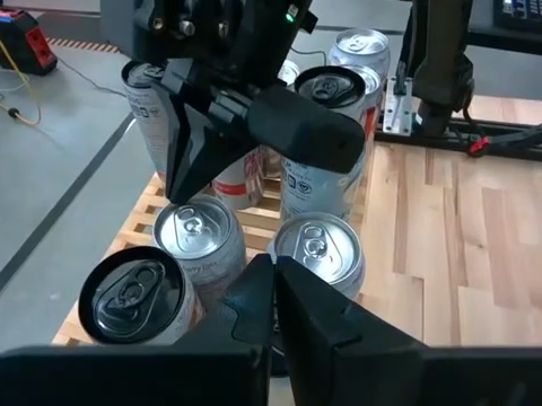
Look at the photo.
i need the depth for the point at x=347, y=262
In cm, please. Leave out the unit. 22.7
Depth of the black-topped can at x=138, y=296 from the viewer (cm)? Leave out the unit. 17.6
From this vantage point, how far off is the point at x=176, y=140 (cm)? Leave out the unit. 23.6
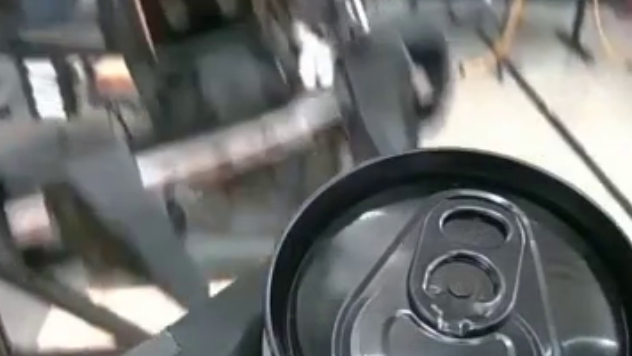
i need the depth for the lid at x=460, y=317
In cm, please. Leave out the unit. 7.7
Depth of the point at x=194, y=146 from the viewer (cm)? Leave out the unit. 23.3
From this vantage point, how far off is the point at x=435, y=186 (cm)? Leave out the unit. 9.7
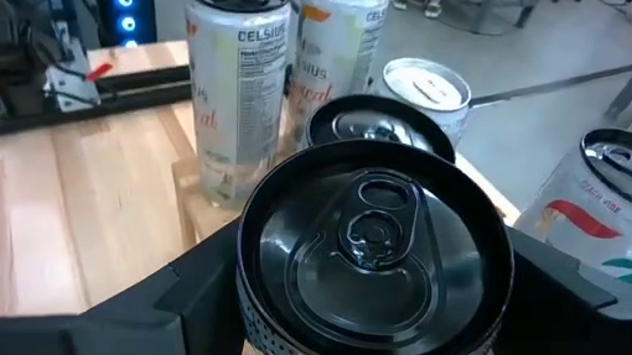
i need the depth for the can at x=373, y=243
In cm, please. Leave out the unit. 8.4
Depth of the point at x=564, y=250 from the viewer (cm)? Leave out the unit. 16.9
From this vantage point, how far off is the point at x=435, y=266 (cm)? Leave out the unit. 8.4
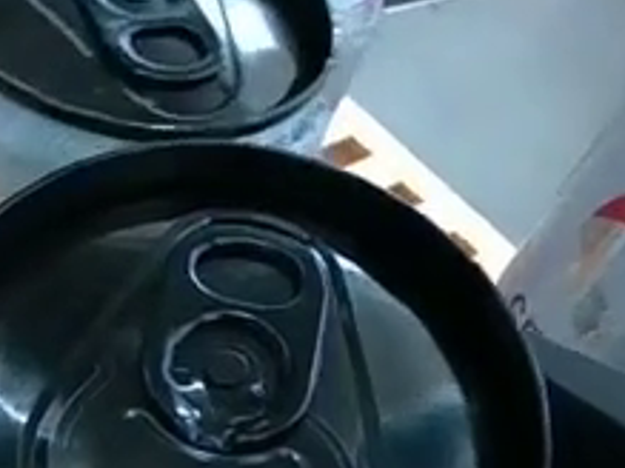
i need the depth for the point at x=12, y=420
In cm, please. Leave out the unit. 8.1
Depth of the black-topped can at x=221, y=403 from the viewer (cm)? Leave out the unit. 8.3
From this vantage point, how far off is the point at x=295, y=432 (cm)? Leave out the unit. 8.5
